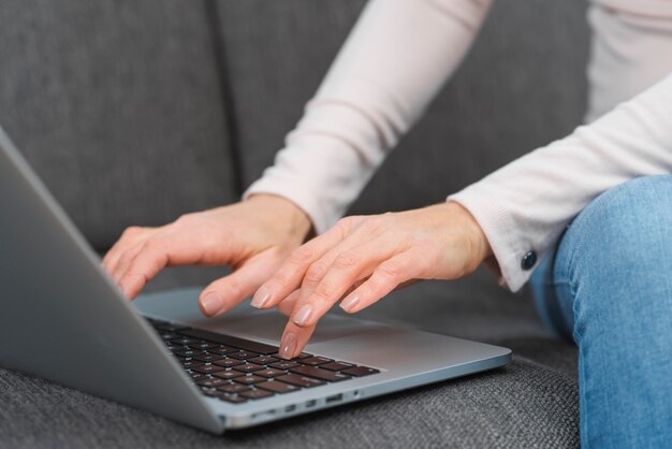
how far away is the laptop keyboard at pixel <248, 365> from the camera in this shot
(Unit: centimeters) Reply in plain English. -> The distance between the lens and the laptop keyboard at pixel <248, 365> is 100.7cm.
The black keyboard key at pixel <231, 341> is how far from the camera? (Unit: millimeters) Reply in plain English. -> Measured from the camera, the black keyboard key at pixel <231, 341> is 1104mm away.
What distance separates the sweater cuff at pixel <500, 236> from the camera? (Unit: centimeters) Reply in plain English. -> The z-distance from the camera to the sweater cuff at pixel <500, 236> is 113.2cm.
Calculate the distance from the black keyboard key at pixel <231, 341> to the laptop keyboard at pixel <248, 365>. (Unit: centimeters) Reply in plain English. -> The segment joining the black keyboard key at pixel <231, 341> and the laptop keyboard at pixel <248, 365> has a length of 9.9cm.
